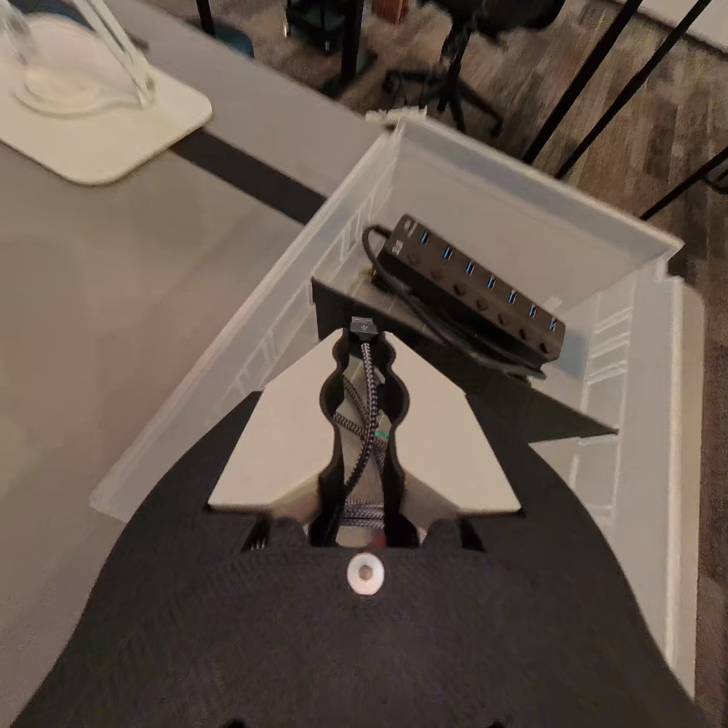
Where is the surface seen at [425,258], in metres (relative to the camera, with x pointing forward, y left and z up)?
(0.236, -0.048, 0.082)

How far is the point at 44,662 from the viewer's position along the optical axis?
15.7 cm

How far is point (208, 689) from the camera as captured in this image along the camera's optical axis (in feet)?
0.127

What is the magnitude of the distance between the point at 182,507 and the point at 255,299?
0.324 ft

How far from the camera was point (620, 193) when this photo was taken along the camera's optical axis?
5.443ft

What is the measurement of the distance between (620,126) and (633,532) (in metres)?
2.822

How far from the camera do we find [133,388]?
21.3 cm

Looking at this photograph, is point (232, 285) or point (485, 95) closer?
point (232, 285)

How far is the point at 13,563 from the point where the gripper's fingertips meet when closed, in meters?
0.233

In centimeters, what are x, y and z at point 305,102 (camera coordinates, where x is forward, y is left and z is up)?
(36.0, 6.9, 30.8)

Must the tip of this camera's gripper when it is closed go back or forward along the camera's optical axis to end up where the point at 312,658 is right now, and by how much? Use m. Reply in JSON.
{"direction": "back", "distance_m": 0.111}

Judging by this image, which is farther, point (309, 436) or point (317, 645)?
point (309, 436)

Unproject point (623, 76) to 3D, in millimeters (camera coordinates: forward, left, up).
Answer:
(2200, -1872, 2074)

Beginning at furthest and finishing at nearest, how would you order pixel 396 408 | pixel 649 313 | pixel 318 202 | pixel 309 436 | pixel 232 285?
pixel 318 202 > pixel 232 285 > pixel 649 313 > pixel 396 408 > pixel 309 436

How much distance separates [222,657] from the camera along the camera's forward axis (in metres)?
0.041

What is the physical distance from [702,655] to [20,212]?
1.709 m

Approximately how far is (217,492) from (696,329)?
46.7 cm

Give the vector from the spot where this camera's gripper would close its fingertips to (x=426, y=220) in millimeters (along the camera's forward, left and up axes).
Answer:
(111, -54, 109)

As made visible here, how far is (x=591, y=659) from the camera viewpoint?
41 millimetres

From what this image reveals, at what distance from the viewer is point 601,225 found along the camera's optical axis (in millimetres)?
214

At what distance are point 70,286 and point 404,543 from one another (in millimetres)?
302

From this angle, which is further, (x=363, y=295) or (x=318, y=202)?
(x=318, y=202)

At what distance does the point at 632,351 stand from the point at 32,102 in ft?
1.757

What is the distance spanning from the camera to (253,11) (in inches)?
67.79

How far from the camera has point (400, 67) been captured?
1.760m

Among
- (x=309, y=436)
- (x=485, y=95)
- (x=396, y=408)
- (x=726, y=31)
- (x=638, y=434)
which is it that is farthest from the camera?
(x=726, y=31)

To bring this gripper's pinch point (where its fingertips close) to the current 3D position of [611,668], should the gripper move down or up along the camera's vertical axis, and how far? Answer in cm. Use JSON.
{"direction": "down", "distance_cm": 5.5}
